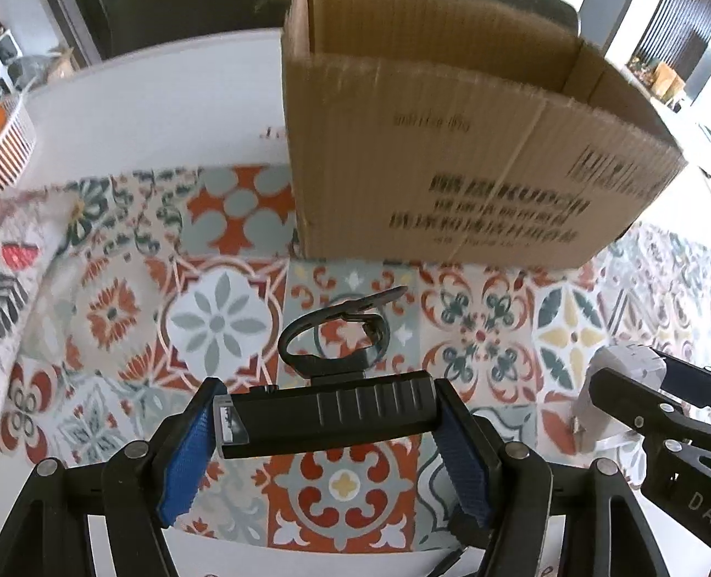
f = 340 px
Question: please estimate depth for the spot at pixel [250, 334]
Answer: 21.5 cm.

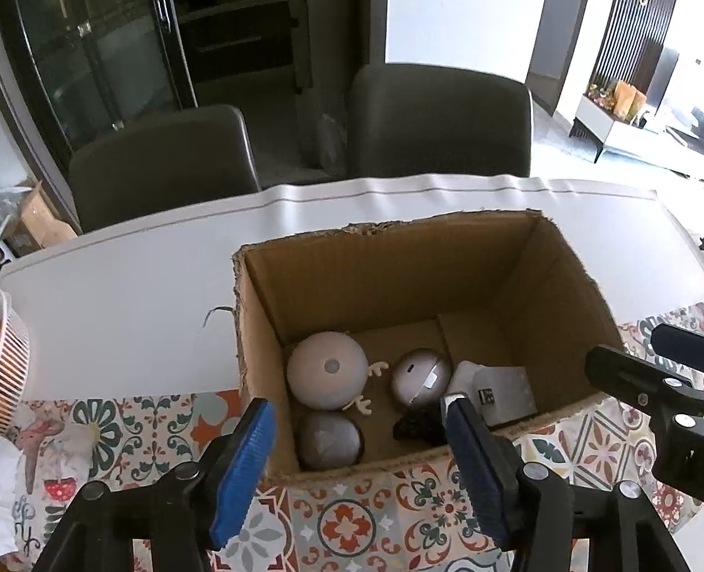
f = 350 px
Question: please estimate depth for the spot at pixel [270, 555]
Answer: 22.3 cm.

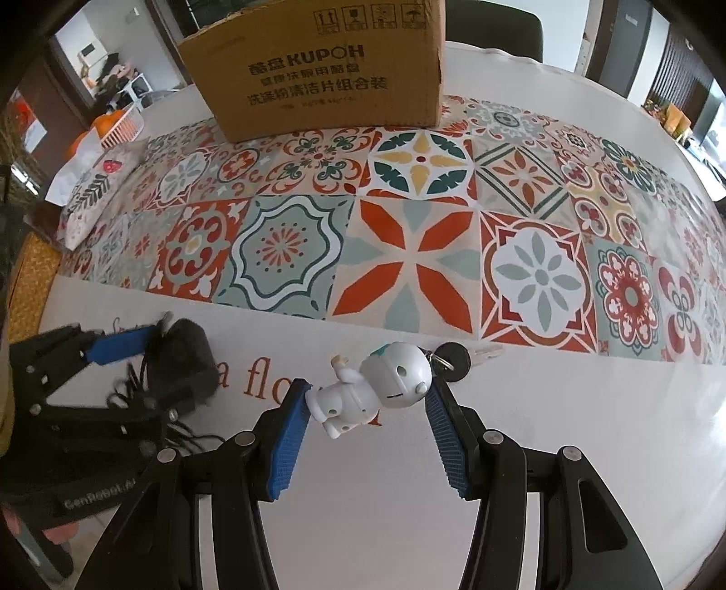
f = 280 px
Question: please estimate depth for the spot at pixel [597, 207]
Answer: 17.4 cm.

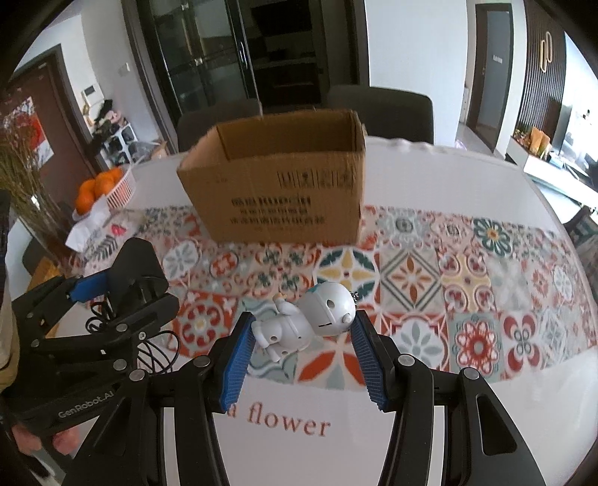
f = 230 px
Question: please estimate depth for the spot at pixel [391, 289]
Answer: 28.0 cm.

